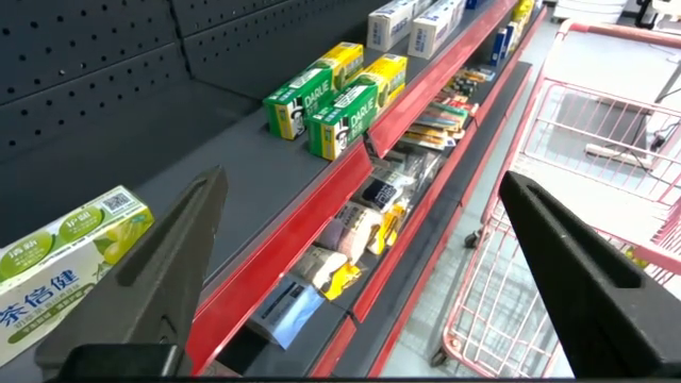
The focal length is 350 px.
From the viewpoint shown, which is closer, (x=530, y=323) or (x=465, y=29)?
(x=465, y=29)

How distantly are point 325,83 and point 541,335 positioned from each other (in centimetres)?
119.2

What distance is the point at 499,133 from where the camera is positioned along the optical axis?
1799 millimetres

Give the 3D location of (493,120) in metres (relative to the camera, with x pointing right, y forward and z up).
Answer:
(0.813, 1.847, 0.400)

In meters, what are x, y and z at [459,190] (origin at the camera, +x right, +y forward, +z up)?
(0.513, 1.502, 0.022)

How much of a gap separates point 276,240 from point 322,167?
0.311 ft

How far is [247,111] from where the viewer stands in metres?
0.446

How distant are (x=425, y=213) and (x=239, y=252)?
0.720 m

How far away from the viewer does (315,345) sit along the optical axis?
644mm

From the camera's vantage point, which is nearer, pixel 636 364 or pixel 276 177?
pixel 636 364

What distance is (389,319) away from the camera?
107.1 cm

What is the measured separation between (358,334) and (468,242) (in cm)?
65.4

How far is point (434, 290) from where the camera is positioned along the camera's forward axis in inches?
50.43

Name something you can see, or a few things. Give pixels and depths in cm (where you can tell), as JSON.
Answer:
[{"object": "green-and-yellow boxes", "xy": [335, 101], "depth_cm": 36.6}, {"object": "pale green box", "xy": [64, 265], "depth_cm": 22.3}, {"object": "cart", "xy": [596, 138]}]

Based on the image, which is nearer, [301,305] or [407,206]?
[301,305]

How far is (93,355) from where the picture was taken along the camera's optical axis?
6.2 cm

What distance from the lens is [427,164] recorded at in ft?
3.222

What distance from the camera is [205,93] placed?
49.0cm
